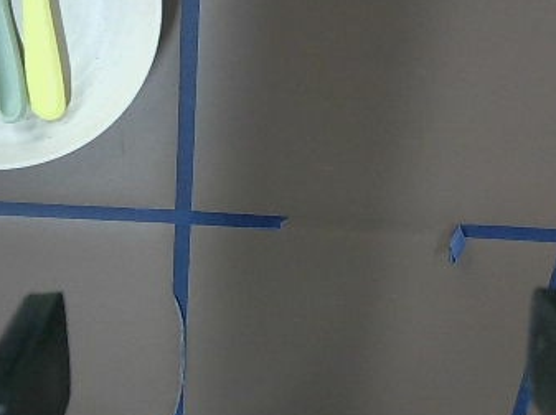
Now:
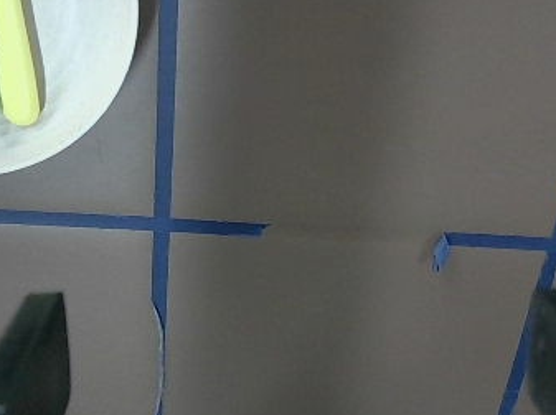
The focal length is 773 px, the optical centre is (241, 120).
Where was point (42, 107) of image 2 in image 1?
[68, 102]
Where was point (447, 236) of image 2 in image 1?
[463, 228]
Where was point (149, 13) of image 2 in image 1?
[172, 11]
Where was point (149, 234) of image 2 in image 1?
[170, 227]
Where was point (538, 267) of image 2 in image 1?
[553, 259]
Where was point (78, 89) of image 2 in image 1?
[103, 84]
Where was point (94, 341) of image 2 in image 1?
[117, 333]
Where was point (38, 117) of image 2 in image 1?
[64, 112]
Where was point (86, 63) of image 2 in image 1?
[111, 58]
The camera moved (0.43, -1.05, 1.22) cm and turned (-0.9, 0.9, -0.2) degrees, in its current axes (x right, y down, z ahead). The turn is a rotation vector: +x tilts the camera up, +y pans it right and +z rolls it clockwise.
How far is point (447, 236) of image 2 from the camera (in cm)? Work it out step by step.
Same point in image 1: (463, 228)
Lens distortion: small
With the camera's turn undone = (463, 228) rotated by (0.9, -0.9, 0.2) degrees = (449, 216)
Parallax in y = 216 - 236 = -20 px
Pixels from centre = 216 - 120 = 96 px
Depth = (focal length * move down - pixels from centre * move ahead) / parallax = (773 * (-1.05) - 96 * 1.22) / (-20) = (-811.65 - 117.12) / (-20) = -928.77 / (-20) = 46.4 cm
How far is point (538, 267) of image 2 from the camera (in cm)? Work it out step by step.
Same point in image 1: (553, 259)
Lens distortion: small
With the camera's turn undone = (553, 259) rotated by (0.9, -0.9, 0.2) degrees = (538, 247)
Parallax in y = 247 - 267 = -20 px
Pixels from centre = 247 - 120 = 127 px
Depth = (focal length * move down - pixels from centre * move ahead) / parallax = (773 * (-1.05) - 127 * 1.22) / (-20) = (-811.65 - 154.94) / (-20) = -966.59 / (-20) = 48.3 cm
